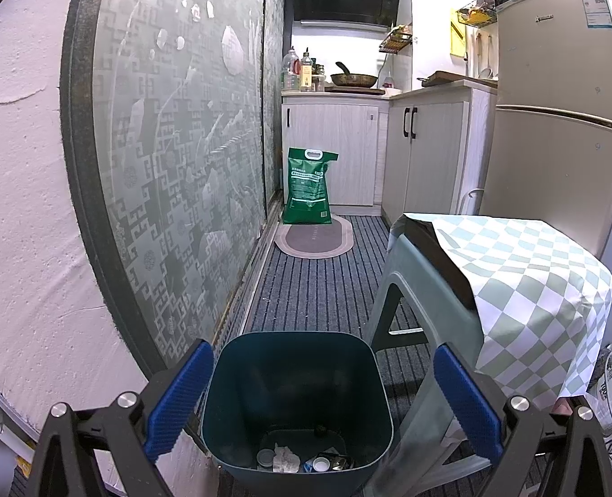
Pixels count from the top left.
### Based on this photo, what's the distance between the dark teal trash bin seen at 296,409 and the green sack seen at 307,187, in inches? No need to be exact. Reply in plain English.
From the dark teal trash bin seen at 296,409 to the green sack seen at 307,187 it is 47 in.

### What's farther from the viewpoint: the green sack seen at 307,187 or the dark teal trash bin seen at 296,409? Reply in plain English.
Between the green sack seen at 307,187 and the dark teal trash bin seen at 296,409, the greater distance from the camera belongs to the green sack.

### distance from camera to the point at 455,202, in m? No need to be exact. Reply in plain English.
The estimated depth of the point at 455,202 from the camera is 0.70 m.

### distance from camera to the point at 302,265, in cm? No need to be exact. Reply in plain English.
The distance between the lens and the point at 302,265 is 114 cm.

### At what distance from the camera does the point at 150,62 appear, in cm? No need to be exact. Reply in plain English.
In this image, the depth of the point at 150,62 is roughly 27 cm.

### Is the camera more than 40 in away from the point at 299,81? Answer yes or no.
Yes

